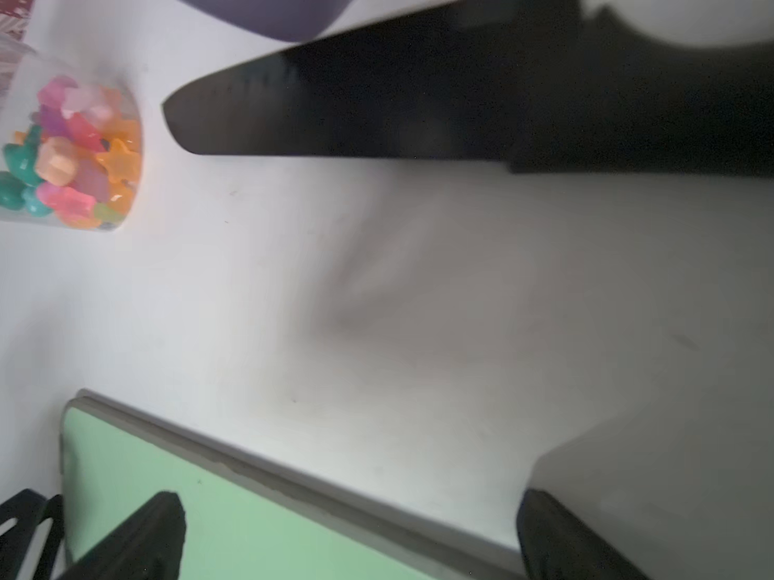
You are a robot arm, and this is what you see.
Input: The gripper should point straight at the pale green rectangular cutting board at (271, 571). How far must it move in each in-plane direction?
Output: left 3.3 centimetres, down 7.1 centimetres
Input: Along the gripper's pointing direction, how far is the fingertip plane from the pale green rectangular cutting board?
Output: roughly 2.6 centimetres
